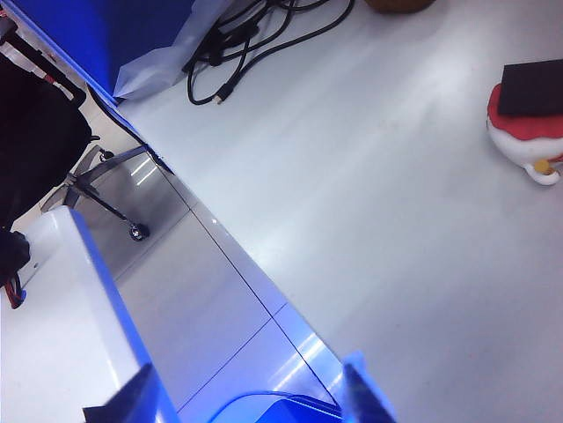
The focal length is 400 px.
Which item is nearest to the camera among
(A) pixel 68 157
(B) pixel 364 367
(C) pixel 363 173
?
(B) pixel 364 367

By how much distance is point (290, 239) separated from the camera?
30.1 cm

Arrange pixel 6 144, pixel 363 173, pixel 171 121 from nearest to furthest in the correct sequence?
1. pixel 363 173
2. pixel 171 121
3. pixel 6 144

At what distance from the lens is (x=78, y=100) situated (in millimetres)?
1582

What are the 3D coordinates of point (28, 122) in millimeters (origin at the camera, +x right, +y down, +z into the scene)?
(-848, -286, 1320)

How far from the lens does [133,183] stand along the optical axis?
188.7 centimetres

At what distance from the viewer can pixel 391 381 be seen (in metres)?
0.221

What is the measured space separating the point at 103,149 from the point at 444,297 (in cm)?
214.0

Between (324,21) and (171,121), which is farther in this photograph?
(171,121)

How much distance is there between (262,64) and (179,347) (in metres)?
1.095

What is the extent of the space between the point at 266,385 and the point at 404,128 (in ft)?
3.194

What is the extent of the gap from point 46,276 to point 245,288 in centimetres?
90.2

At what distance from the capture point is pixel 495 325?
0.212 meters

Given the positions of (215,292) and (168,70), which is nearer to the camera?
(168,70)

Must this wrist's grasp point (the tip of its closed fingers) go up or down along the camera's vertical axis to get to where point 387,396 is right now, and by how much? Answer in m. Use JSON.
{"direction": "down", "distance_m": 0.064}

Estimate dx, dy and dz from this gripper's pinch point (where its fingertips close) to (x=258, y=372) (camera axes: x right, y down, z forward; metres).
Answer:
(-0.071, 0.419, 1.036)

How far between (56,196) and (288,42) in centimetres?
177.1

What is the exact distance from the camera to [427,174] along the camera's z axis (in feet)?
0.908

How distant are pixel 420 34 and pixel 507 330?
25.8 centimetres

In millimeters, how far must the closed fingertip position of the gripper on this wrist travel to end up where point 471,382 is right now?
158

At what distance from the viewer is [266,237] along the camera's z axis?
31.3 centimetres

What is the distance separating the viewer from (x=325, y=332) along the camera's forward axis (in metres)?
0.252

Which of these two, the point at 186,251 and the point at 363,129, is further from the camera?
the point at 186,251

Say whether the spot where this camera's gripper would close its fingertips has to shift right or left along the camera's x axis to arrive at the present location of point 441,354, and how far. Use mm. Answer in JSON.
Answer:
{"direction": "right", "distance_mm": 92}

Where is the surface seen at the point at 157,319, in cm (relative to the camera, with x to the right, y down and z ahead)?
(-45.2, 38.0, 140.0)

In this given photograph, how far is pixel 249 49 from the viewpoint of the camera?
46.1 centimetres

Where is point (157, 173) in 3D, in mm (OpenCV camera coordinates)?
(-597, -171, 1847)
